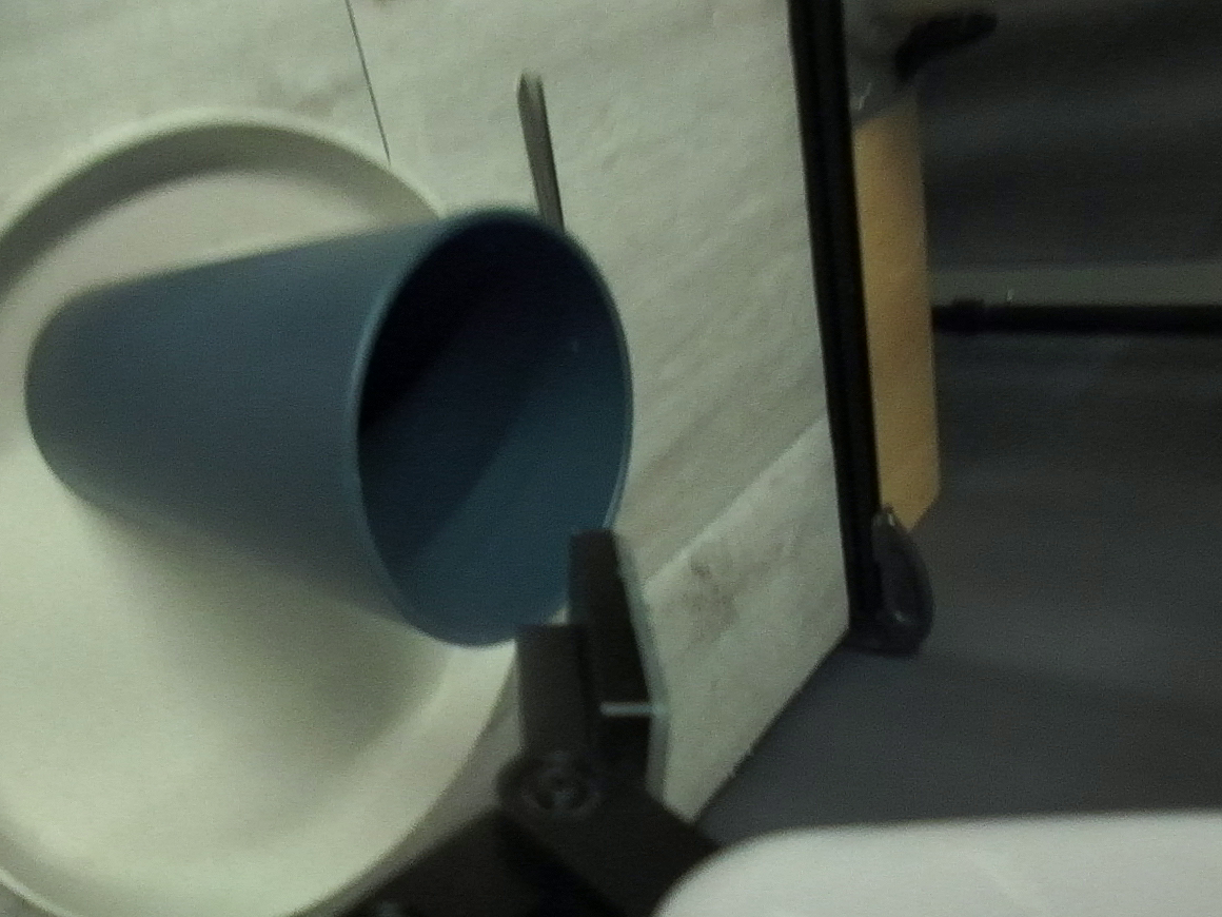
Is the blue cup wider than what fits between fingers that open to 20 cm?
No.
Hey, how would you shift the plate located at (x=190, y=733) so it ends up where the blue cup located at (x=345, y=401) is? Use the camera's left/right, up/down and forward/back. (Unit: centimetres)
Right 6.8 cm / up 8.3 cm / back 16.0 cm.
